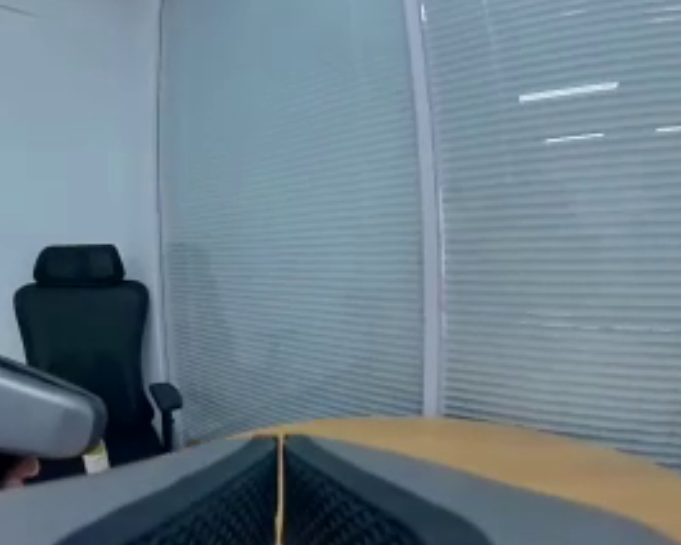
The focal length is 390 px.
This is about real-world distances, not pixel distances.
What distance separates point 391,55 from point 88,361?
1429mm

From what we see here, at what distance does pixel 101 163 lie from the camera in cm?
141.7

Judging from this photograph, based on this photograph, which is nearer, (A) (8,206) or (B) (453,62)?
(B) (453,62)

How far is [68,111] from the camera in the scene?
4.178ft

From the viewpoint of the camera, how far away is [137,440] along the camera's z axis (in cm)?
127.5

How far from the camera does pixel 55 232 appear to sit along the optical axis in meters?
1.28

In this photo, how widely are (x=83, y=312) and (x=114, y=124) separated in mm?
834

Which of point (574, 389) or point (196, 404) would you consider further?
point (196, 404)

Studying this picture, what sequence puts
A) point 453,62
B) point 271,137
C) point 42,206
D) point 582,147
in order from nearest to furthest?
point 582,147 → point 453,62 → point 271,137 → point 42,206

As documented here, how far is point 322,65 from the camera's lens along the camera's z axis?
3.193ft

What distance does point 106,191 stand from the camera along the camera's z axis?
4.741 ft

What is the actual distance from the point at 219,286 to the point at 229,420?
0.48 metres

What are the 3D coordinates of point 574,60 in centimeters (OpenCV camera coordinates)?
(48.3, -41.2, 67.4)

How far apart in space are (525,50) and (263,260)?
87.2 cm

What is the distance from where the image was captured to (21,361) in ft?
3.89

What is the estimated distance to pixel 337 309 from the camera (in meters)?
1.03

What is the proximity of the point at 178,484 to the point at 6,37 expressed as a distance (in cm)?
184.8

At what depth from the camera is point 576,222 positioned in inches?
28.38

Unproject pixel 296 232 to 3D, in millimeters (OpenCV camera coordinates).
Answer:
(-121, -111, 1075)

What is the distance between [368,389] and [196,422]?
808 mm

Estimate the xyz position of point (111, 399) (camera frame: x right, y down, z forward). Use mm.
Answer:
(-844, 497, 1277)

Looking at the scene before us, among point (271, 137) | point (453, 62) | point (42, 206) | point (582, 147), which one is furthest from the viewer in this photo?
point (42, 206)
